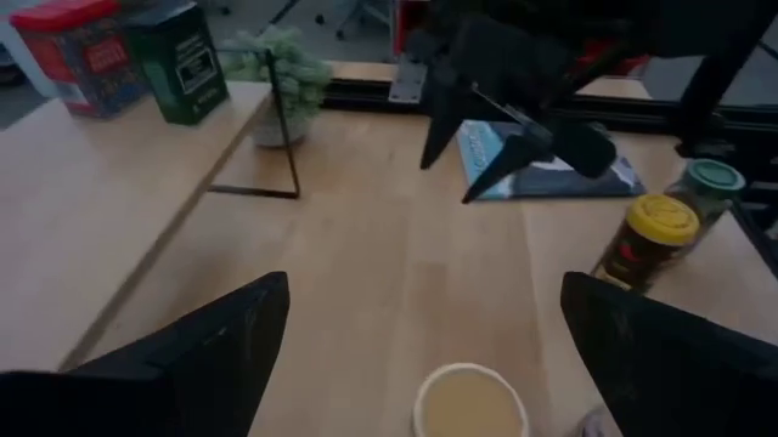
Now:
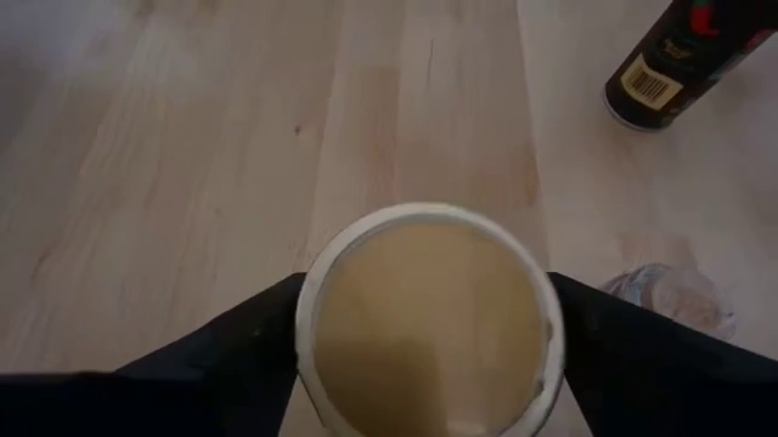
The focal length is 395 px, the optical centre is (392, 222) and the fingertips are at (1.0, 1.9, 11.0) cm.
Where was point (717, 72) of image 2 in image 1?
[649, 279]
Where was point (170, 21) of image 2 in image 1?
[304, 233]
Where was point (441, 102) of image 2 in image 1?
[474, 285]
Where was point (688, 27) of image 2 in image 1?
[621, 255]
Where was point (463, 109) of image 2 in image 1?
[489, 290]
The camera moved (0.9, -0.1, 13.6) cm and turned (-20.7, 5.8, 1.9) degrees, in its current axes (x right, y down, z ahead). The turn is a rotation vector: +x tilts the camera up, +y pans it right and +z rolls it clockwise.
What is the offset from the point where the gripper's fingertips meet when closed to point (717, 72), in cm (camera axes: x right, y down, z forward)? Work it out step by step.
In image 1: (649, 279)
Lens distortion: small
Without the rotation = (649, 279) rotated by (20.7, -5.8, -1.9) degrees = (598, 128)
Disparity in x = 598 - 717 = -119 px
Pixels from centre = 598 - 392 = 206 px
Depth = (focal length · move right - pixels from centre · move ahead) / disparity = (395 · 0.9 - 206 · 13.6) / (-119) = (355.5 - 2801.6) / (-119) = -2446.1 / (-119) = 20.6 cm
Right of the camera ≈ 17.2 cm
Down from the camera ≈ -7.9 cm
From the fingertips = (right, down, depth) - fingertips = (17.2, -7.9, 20.6) - (1.0, 1.9, 11.0) = (16.2, -9.8, 9.6) cm
Would closing now pinch that exact spot? no
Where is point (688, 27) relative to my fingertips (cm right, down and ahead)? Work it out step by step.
In image 1: (621, 255)
Lens distortion: small
Without the rotation = (621, 255) rotated by (20.7, -5.8, -1.9) degrees = (576, 104)
Disparity in x = 576 - 688 = -112 px
Pixels from centre = 576 - 392 = 184 px
Depth = (focal length · move right - pixels from centre · move ahead) / disparity = (395 · 0.9 - 184 · 13.6) / (-112) = (355.5 - 2502.4) / (-112) = -2146.9 / (-112) = 19.2 cm
Right of the camera ≈ 14.6 cm
Down from the camera ≈ -9.7 cm
From the fingertips = (right, down, depth) - fingertips = (14.6, -9.7, 19.2) - (1.0, 1.9, 11.0) = (13.6, -11.6, 8.2) cm
Would closing now pinch that exact spot? no
